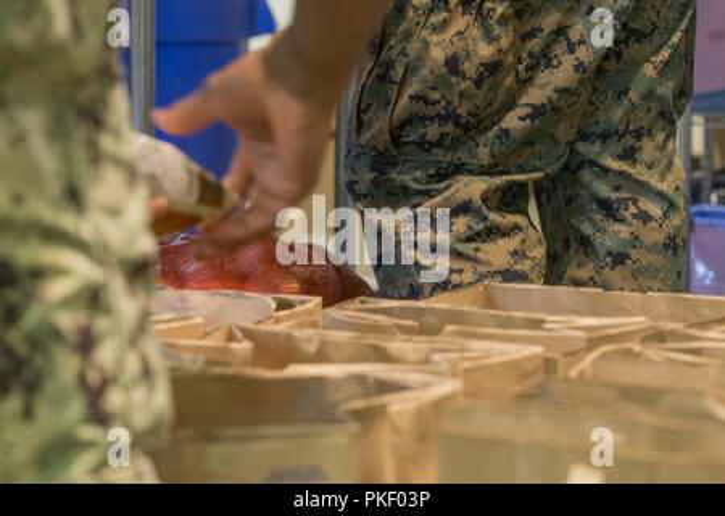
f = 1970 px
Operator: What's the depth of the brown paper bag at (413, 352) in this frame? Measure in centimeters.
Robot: 196 centimeters
